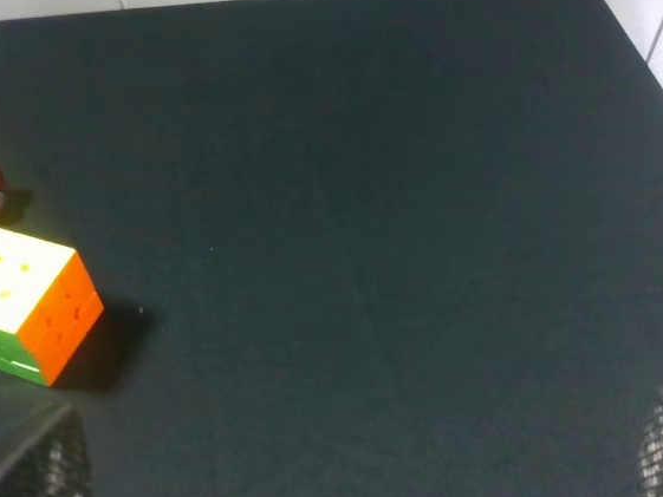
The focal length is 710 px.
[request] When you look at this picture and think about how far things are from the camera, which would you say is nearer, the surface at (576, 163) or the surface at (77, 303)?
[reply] surface at (77, 303)
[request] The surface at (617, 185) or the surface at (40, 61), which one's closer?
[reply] surface at (617, 185)
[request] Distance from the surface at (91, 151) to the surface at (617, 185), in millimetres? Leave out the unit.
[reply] 373
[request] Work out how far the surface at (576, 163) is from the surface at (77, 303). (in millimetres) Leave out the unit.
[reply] 348
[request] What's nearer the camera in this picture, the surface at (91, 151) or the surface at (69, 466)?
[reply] surface at (69, 466)
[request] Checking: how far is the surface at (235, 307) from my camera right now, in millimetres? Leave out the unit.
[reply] 433
